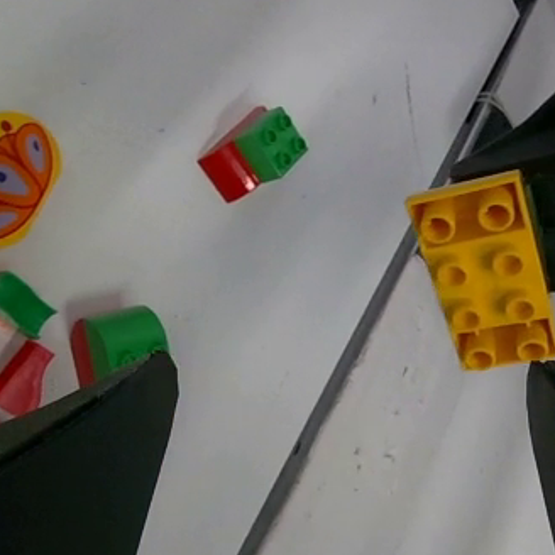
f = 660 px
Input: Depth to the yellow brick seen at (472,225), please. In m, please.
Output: About 0.18 m.
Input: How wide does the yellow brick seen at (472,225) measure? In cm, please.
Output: About 3 cm.
